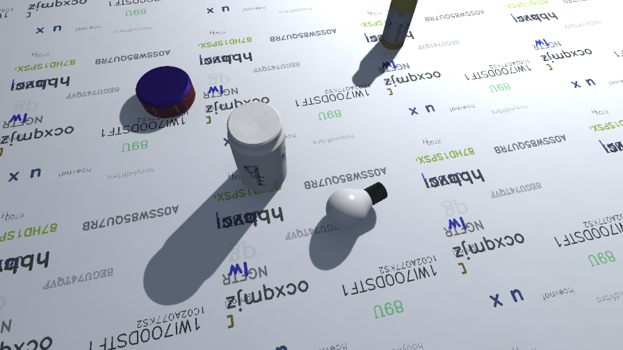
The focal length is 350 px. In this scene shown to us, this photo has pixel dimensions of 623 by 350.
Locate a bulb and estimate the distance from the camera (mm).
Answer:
(353,205), 450 mm

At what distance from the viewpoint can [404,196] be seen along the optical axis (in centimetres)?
51.8

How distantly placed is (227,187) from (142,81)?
0.729 feet

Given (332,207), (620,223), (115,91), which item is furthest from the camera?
(115,91)

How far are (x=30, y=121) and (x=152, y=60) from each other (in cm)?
21.1

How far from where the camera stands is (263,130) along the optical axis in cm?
41.0

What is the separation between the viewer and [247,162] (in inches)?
17.03

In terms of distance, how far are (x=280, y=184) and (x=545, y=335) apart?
38.9 cm

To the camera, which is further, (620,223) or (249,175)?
(620,223)

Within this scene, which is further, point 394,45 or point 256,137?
point 394,45

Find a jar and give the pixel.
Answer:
[258,146]

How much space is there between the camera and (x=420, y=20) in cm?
69.5

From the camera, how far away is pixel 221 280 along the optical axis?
455 mm

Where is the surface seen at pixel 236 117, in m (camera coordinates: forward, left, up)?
(0.417, 0.089, 0.069)

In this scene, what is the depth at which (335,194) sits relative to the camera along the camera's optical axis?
464 millimetres

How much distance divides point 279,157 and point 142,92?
0.863ft

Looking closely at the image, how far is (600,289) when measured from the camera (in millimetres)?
465

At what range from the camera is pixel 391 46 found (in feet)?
2.124

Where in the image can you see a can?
(165,92)

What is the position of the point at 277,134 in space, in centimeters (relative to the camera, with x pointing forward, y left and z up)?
(41.0, 4.0, 4.7)
